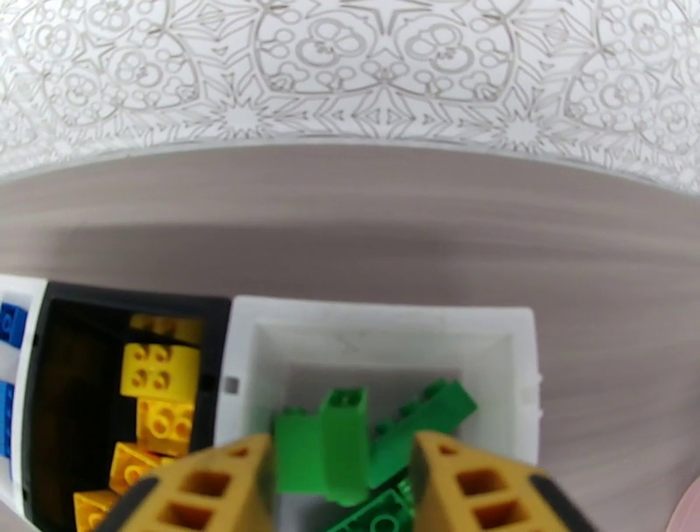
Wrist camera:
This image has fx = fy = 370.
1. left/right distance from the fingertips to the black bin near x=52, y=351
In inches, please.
left: 6.2
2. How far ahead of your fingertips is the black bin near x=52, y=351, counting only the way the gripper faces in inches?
1.8
